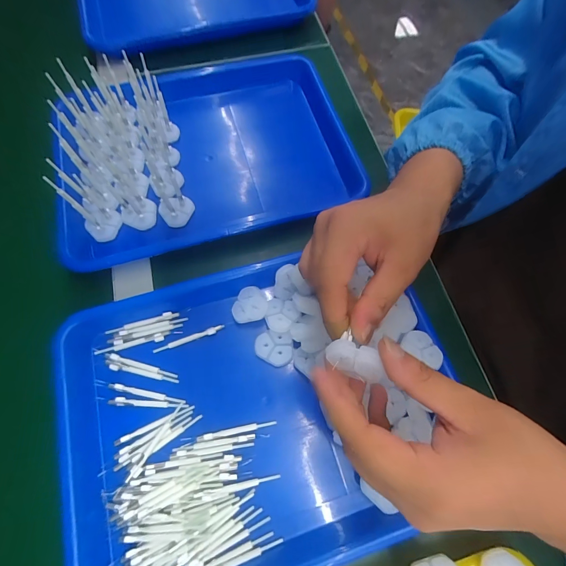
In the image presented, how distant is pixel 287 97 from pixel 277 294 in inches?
11.62

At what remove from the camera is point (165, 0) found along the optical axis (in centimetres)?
55.4

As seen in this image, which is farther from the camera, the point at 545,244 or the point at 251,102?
the point at 251,102

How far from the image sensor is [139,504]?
252mm

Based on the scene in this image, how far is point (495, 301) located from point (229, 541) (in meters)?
0.30

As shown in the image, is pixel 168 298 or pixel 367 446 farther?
pixel 168 298

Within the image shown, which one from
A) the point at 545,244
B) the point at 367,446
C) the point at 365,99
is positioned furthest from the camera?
the point at 365,99

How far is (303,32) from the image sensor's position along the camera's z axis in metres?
0.48

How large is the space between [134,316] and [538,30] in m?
0.42

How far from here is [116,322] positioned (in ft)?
1.02

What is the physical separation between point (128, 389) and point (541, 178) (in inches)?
14.68

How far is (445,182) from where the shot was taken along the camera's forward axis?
254 mm

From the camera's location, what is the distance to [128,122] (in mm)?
382

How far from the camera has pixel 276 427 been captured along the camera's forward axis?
0.29m

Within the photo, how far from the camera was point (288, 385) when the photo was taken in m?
0.30

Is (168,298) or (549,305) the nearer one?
(549,305)

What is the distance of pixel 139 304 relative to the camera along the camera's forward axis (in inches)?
12.16

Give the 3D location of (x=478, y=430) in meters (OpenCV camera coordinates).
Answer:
(0.104, 0.079, 0.172)

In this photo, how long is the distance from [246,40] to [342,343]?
0.49 meters

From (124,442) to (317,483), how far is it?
16.8 cm

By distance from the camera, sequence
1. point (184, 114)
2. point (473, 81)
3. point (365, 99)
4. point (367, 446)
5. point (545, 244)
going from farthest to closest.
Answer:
point (365, 99), point (184, 114), point (473, 81), point (545, 244), point (367, 446)

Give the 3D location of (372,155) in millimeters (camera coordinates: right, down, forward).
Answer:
(114, -162, 410)

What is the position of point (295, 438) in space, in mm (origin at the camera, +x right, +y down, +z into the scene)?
(11, 137, 285)
